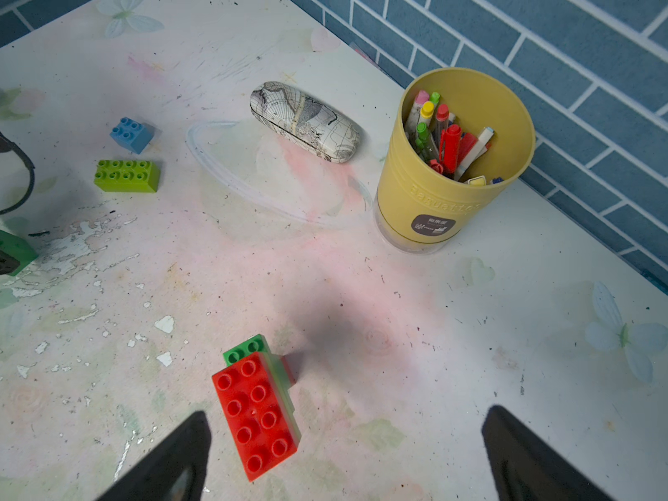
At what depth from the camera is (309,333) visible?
331mm

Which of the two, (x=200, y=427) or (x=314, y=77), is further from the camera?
(x=314, y=77)

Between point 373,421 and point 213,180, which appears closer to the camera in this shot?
point 373,421

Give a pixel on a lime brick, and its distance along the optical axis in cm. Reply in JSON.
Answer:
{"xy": [127, 175], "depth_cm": 36.8}

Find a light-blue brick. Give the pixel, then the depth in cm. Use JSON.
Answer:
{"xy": [133, 134], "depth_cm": 39.0}

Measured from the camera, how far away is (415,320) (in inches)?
13.44

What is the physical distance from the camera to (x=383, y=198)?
306 millimetres

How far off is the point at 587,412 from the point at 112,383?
1.755ft

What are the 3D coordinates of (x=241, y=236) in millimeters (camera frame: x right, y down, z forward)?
(-118, -16, 368)

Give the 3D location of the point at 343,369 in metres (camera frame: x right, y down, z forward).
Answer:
(0.011, 0.128, 0.319)

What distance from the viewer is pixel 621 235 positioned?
0.380m

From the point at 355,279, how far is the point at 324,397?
132 mm

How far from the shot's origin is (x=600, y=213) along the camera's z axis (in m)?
0.382

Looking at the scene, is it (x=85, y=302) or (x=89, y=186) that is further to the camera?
(x=89, y=186)

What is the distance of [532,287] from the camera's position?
0.363 m

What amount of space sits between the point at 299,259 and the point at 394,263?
0.123 meters

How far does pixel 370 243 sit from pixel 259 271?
0.146 m

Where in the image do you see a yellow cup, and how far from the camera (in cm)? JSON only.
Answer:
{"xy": [435, 196], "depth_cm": 24.1}

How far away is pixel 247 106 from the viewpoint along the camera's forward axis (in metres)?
0.442

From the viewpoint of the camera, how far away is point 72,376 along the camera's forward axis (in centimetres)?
30.4
